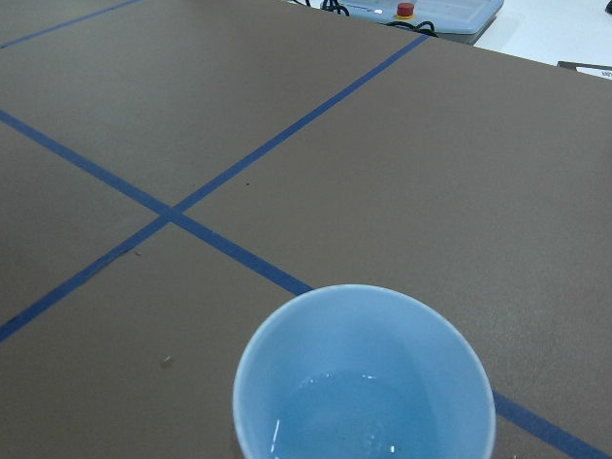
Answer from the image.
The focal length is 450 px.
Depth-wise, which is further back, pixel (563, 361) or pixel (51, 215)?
pixel (51, 215)

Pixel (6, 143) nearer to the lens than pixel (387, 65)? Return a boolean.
true

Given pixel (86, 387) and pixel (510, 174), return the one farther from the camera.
pixel (510, 174)

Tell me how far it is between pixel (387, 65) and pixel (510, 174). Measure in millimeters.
203

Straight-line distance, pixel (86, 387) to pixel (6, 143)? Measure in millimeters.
263

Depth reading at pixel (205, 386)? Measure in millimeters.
220

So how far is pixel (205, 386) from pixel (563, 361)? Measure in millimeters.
182

